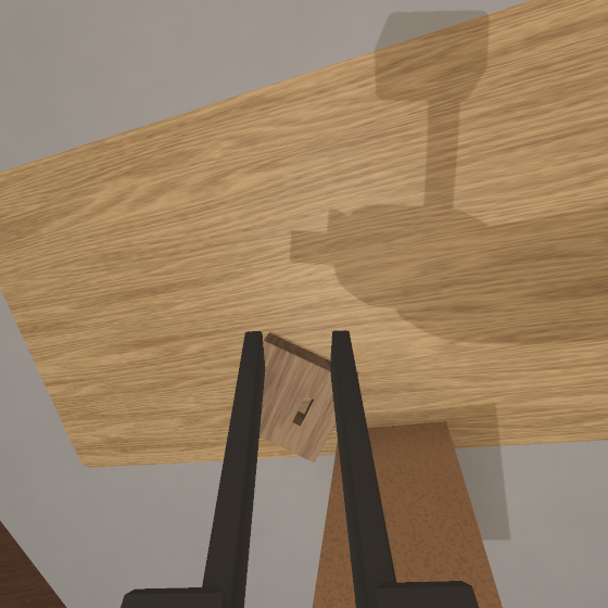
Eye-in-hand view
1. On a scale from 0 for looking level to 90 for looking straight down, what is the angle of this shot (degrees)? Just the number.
69
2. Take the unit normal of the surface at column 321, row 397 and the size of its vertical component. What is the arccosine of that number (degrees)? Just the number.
0
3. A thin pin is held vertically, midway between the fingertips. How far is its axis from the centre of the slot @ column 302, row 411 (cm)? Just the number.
11.8
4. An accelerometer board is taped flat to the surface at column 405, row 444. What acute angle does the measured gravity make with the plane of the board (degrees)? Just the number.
0
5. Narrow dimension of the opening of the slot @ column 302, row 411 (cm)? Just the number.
0.7
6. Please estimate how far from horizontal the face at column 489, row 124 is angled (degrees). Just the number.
0
